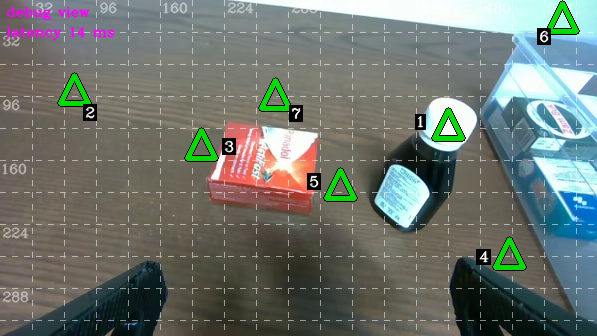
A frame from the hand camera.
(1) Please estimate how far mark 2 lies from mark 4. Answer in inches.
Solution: about 18.6 in
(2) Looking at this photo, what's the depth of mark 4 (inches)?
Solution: about 9.9 in
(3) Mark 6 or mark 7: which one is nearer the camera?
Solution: mark 7
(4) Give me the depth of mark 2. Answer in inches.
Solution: about 13.5 in
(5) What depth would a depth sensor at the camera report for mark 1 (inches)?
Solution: about 7.2 in
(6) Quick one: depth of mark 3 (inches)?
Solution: about 11.9 in
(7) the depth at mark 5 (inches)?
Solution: about 11.2 in
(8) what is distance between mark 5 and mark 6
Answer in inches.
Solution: about 22.5 in
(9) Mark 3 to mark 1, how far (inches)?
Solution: about 8.8 in
